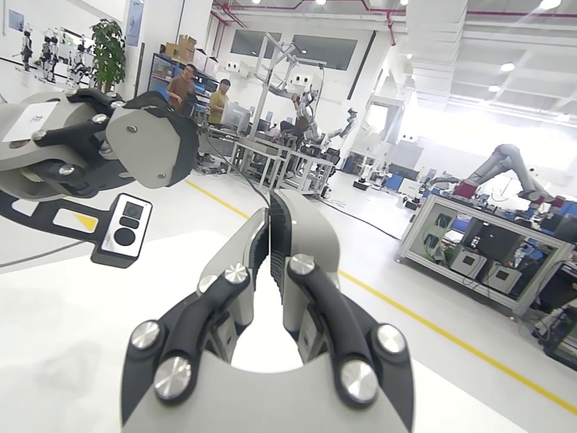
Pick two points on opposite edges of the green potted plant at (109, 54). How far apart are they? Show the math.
Physical size ~ 52.6 cm
Opposite edges: (94, 56), (124, 54)
Apparent size = sqrt((124 - 94)**2 + (56 - 54)**2) = 30 px
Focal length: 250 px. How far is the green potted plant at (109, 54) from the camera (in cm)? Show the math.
Distance = focal length * physical size / apparent size = 250 * 52.6 / 30 = 438.3 cm
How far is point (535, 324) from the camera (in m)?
2.367
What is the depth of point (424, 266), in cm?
313.5
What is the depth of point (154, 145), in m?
0.154
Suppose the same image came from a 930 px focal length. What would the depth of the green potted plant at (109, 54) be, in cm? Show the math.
Distance = focal length * physical size / apparent size = 930 * 52.6 / 30 = 1630.6 cm
